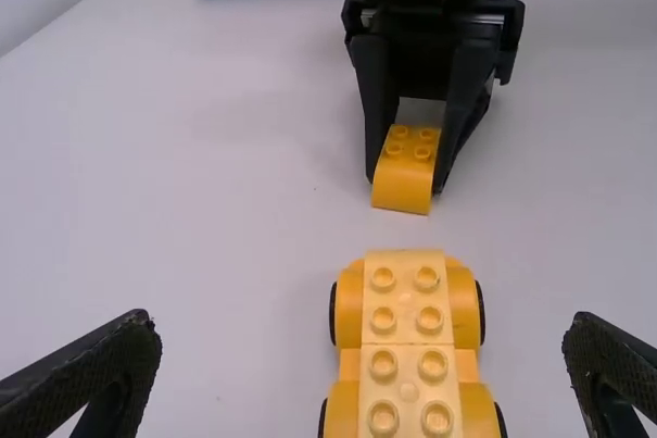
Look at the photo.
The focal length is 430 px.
Question: Suppose the picture is shown in a mirror. Does the black wheel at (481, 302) then appear on the left? Return JSON.
Answer: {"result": "yes"}

Question: A crop window starts centred on the image; to move it farther from the black wheel, should it slide left or right? Return JSON.
Answer: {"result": "left"}

